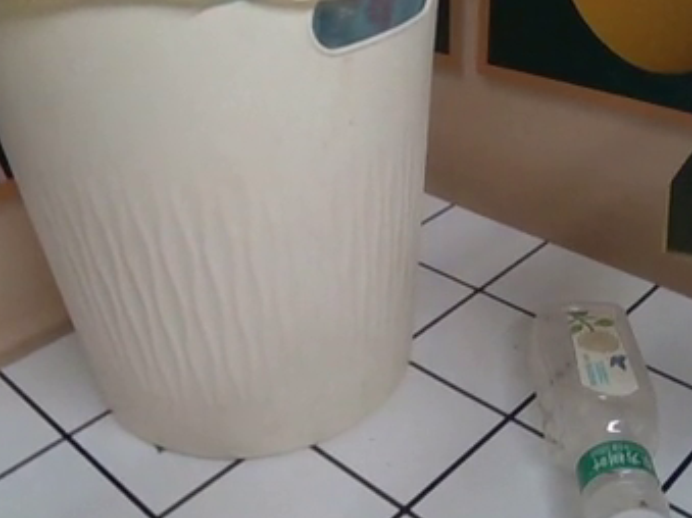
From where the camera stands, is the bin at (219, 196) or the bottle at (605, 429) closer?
the bin
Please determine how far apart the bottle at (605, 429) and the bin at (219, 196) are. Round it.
24 centimetres
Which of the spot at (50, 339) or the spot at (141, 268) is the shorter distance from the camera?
the spot at (141, 268)
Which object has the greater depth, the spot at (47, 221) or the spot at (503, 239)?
the spot at (503, 239)
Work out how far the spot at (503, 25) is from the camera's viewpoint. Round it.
71 centimetres
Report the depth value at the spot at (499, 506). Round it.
44 centimetres
